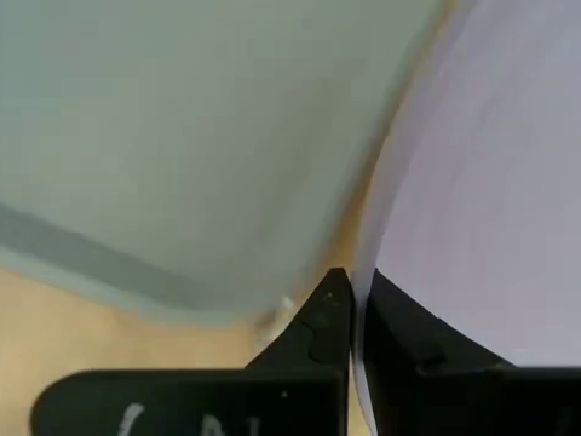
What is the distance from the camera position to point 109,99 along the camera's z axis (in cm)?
19.2

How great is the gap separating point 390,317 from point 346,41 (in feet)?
0.609

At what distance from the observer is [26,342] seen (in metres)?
0.195

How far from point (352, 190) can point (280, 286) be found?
0.069m

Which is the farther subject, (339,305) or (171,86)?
(171,86)

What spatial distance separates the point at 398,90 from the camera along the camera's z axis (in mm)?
227

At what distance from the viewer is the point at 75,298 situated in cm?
19.8

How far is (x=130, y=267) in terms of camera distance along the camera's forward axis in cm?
20.3

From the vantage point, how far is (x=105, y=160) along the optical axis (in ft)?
0.638

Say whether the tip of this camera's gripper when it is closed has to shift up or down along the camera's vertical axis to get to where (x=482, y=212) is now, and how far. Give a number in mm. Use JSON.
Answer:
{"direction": "up", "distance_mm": 22}

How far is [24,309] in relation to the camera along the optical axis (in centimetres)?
19.3

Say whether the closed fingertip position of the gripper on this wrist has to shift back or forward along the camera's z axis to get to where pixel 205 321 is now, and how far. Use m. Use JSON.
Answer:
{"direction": "forward", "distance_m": 0.105}

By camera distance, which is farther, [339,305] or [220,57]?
[220,57]

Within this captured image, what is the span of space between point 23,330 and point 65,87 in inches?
4.58

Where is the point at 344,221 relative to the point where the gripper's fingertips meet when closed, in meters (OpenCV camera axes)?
(0.015, -0.018, 0.120)

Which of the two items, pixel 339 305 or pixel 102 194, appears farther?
pixel 102 194

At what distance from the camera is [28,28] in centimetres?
18.0

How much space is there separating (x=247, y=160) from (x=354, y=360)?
0.463 feet

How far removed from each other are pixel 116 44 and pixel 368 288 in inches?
6.80

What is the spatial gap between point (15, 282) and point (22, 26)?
0.116 m

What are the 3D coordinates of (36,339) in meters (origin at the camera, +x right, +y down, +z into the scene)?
(-0.122, 0.059, 0.196)

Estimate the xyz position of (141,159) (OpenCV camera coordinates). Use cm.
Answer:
(-7.3, -2.9, 19.8)

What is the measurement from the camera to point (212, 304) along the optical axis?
0.703ft

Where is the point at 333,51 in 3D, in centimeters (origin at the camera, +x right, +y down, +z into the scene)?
(2.4, -9.2, 21.5)

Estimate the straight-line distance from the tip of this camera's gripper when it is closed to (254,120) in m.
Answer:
0.129
